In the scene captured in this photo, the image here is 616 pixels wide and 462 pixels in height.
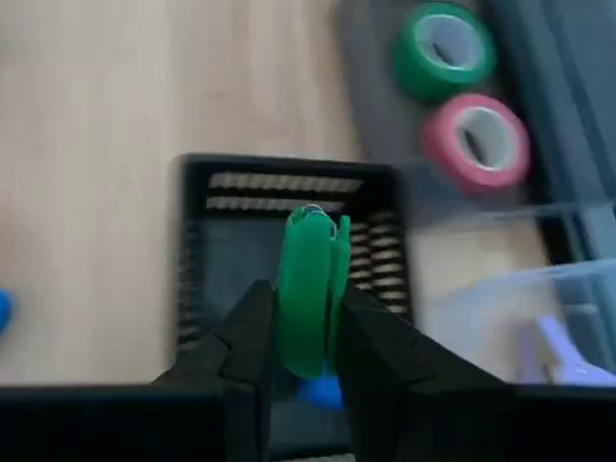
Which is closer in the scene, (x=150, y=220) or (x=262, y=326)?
(x=262, y=326)

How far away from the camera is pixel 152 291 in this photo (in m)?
0.21

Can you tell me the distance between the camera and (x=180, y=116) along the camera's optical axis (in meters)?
0.24

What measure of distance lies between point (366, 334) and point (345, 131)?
0.698 feet

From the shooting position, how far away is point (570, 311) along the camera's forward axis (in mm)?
285

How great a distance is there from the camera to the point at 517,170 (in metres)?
0.27

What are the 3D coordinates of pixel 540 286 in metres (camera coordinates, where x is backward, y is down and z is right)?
(-0.289, 0.037, 0.152)

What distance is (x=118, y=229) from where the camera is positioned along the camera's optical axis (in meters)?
0.21

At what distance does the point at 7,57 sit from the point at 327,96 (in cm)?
19.1

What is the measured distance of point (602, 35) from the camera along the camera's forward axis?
275mm

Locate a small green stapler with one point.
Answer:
(309,277)

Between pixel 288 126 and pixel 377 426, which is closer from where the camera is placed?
pixel 377 426

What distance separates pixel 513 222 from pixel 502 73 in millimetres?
112

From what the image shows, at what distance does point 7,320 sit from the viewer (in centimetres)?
18.7

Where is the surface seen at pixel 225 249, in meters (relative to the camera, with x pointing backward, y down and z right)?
(-0.230, 0.010, -0.047)

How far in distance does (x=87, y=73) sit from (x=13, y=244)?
0.348ft

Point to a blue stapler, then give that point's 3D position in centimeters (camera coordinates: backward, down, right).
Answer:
(322, 388), at (-20.9, 7.8, 0.7)

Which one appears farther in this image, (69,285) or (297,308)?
(69,285)

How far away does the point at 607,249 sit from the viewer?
0.29 meters
